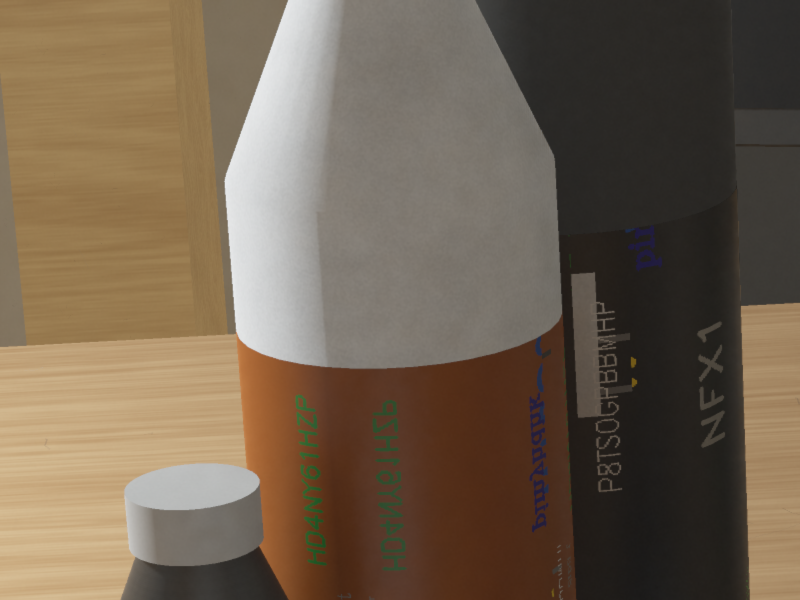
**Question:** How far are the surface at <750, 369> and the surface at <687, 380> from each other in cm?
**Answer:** 37.2

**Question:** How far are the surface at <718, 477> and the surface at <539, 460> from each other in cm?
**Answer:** 10.5

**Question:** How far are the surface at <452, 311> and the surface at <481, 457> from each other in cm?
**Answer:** 3.6

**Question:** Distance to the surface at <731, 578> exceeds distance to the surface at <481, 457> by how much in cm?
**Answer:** 11.6

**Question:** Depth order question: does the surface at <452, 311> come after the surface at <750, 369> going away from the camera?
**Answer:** No

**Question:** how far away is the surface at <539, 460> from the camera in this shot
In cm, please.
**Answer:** 73.6

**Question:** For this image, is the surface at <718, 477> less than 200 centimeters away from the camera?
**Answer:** Yes

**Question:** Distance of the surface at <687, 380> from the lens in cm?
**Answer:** 81.2

